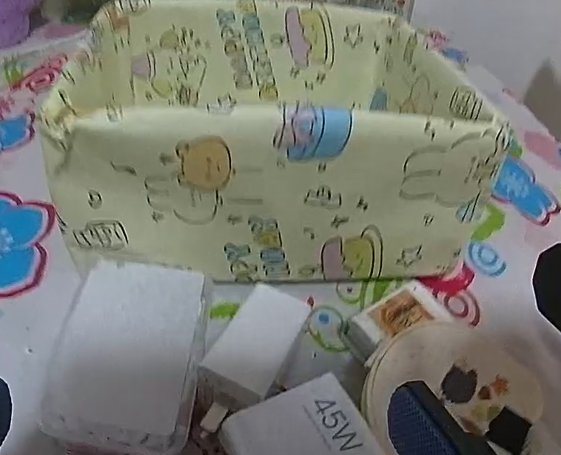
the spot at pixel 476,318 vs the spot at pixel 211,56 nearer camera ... the spot at pixel 476,318
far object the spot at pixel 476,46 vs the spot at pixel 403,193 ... the spot at pixel 476,46
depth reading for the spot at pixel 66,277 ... 0.22 m
